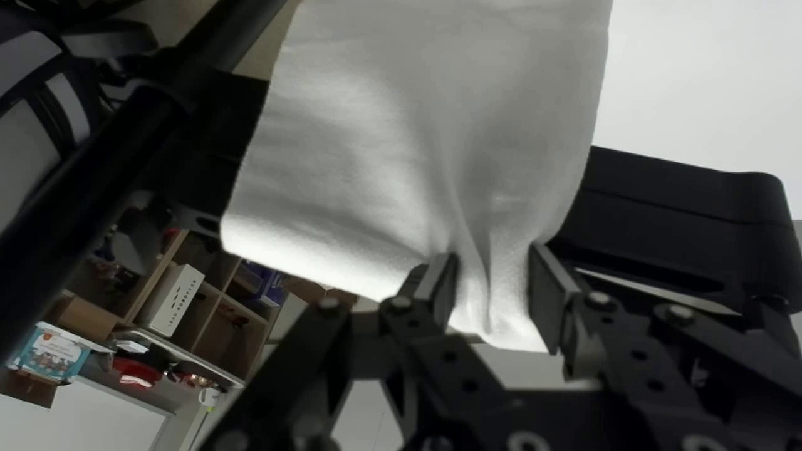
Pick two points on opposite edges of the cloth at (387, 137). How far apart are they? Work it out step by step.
Actual size: about 12.9 cm
Endpoints: (262, 110), (581, 179)
Size in the image = sqrt((581 - 262)^2 + (179 - 110)^2) = 326 px
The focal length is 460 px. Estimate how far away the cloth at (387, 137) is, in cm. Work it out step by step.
Distance from the camera = focal length * actual size / size in the image = 460 * 12.9 / 326 = 18.2 cm
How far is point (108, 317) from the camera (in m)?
2.040
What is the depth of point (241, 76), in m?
0.229
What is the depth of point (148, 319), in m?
2.053
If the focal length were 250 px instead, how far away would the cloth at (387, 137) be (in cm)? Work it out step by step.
Distance from the camera = focal length * actual size / size in the image = 250 * 12.9 / 326 = 9.9 cm
